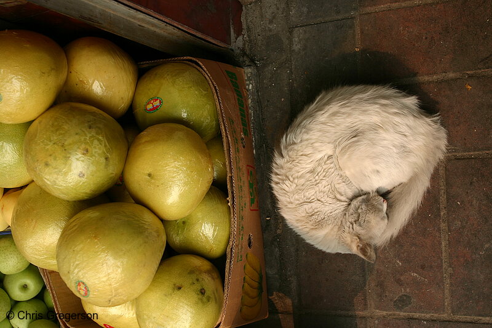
The cardboard box has a depth from the camera of 72 centimeters.
As the crow flies, the green apple at (24, 284) to the sleeping cat at (355, 167) is 68 centimeters.
The depth of the round yellow-green fruit at (111, 253) is 59 centimeters.
